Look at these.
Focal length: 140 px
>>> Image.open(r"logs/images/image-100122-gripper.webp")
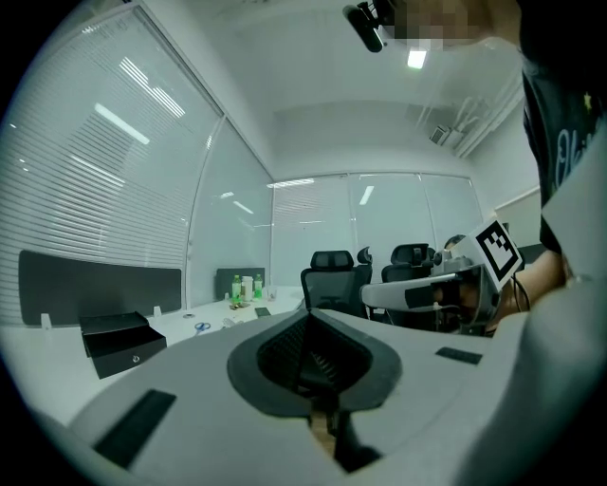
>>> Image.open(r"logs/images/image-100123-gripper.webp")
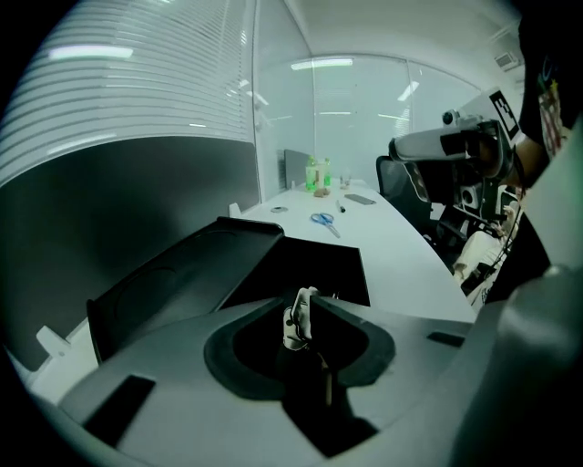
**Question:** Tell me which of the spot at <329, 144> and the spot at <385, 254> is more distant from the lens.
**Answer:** spot at <329, 144>

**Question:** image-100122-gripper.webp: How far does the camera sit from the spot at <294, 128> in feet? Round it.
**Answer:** 7

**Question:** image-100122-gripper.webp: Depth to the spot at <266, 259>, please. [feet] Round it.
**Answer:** 6

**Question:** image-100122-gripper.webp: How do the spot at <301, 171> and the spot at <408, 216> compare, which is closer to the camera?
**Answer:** spot at <408, 216>

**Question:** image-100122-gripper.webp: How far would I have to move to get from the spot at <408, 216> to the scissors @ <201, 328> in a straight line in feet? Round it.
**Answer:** 8

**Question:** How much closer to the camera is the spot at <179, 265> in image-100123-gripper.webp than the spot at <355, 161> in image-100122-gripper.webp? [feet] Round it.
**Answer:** 6

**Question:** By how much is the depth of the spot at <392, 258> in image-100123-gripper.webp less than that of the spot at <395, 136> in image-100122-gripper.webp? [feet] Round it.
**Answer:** 6

